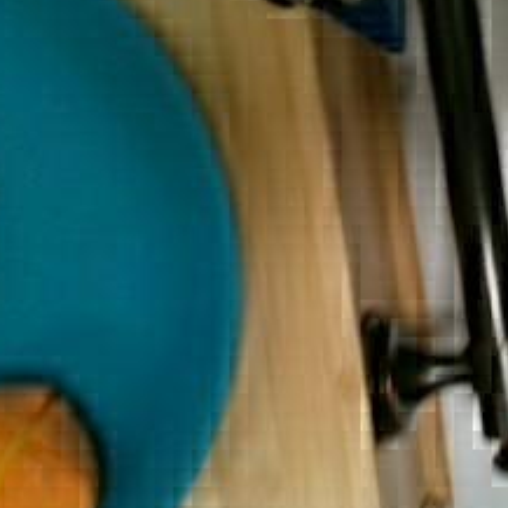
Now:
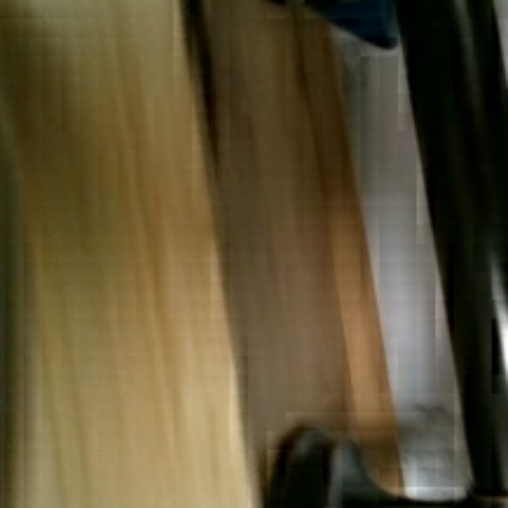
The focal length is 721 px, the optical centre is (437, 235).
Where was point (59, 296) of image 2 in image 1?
[267, 232]
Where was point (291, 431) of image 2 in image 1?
[367, 312]
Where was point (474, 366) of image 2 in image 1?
[473, 277]
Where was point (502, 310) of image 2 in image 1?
[489, 247]
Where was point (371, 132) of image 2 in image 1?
[420, 128]
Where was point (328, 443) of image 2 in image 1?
[392, 319]
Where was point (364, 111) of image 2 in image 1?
[415, 114]
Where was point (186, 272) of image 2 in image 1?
[327, 222]
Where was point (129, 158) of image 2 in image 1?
[300, 166]
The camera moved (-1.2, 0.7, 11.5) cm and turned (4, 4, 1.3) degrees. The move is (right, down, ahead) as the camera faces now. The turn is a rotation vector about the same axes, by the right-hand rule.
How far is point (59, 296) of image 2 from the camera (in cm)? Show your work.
In image 1: (267, 232)
Lens distortion: small
With the camera's turn undone = (267, 232) rotated by (-4, -4, -1.3) degrees = (213, 287)
Parallax in x = 213 - 59 = 154 px
Pixels from centre = 213 - 437 = -224 px
Depth = (focal length * move right - pixels from centre * move ahead) / parallax = (721 * (-1.2) - (-224) * 11.5) / 154 = (-865.2 - (-2576)) / 154 = 1710.8 / 154 = 11.1 cm
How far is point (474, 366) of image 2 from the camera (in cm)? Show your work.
In image 1: (473, 277)
Lens distortion: small
With the camera's turn undone = (473, 277) rotated by (-4, -4, -1.3) degrees = (424, 327)
Parallax in x = 424 - 474 = -50 px
Pixels from centre = 424 - 437 = -13 px
Depth = (focal length * move right - pixels from centre * move ahead) / parallax = (721 * (-1.2) - (-13) * 11.5) / (-50) = (-865.2 - (-149.5)) / (-50) = -715.7 / (-50) = 14.3 cm
